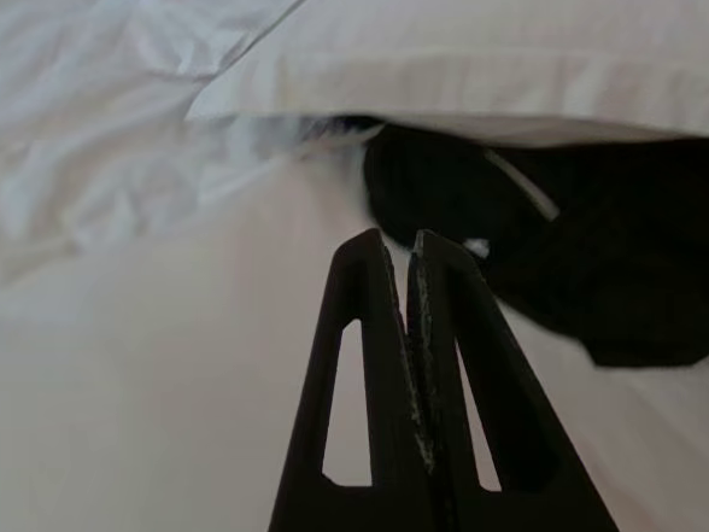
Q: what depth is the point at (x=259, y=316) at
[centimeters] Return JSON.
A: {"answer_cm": 26.9}
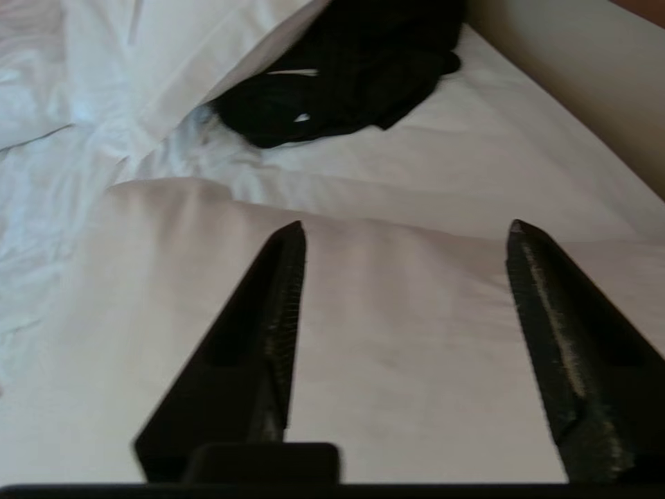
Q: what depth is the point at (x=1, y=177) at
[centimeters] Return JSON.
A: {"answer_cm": 86.6}
